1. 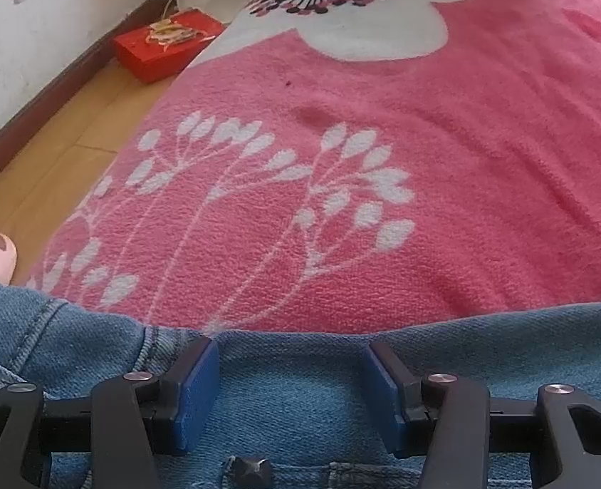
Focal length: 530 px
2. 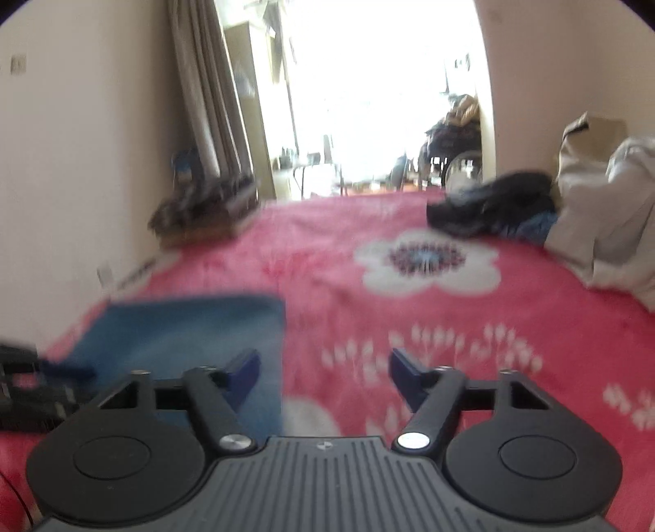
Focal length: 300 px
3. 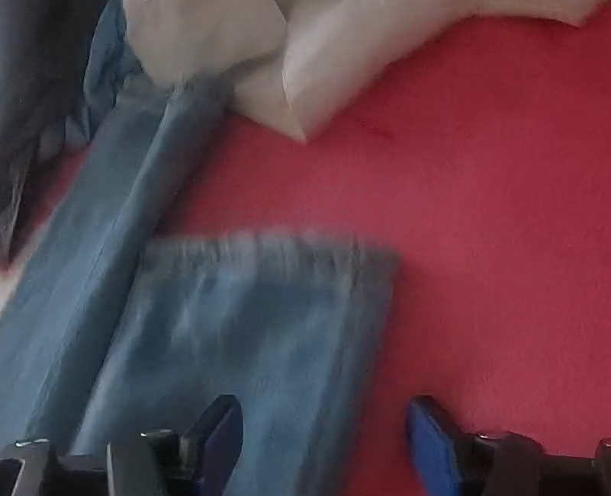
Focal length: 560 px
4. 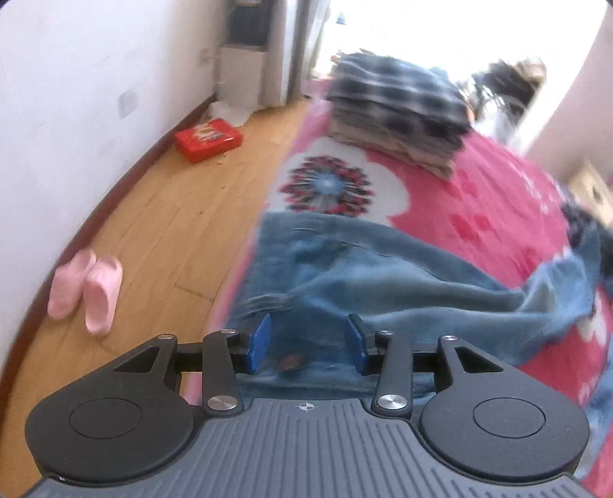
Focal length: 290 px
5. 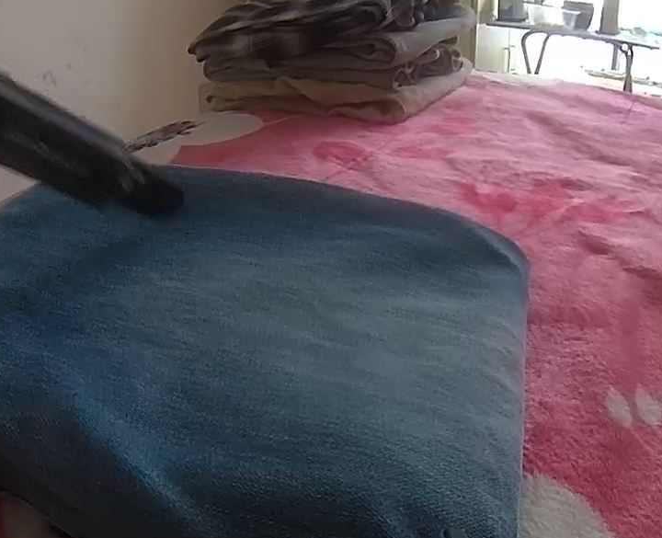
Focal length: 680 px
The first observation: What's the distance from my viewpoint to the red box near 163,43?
118.1 cm.
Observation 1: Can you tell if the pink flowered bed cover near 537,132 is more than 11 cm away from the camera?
Yes.
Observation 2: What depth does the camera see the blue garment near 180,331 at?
28.4 cm.
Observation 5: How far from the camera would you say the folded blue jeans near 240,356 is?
21.4 cm.
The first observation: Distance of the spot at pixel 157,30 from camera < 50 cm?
No.
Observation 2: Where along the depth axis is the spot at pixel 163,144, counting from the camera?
151.1 cm.
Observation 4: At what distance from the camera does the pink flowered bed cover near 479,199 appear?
47.2 cm.
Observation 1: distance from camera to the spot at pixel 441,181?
23.1 cm.
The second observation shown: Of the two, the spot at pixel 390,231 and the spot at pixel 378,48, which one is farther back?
The spot at pixel 378,48.
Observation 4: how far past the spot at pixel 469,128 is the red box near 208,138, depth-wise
69.6 cm.
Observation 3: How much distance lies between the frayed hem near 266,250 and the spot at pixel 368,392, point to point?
6.2 cm.
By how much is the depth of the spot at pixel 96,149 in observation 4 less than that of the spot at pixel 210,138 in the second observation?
85.6 cm.
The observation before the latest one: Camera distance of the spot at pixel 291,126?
134.9 cm.
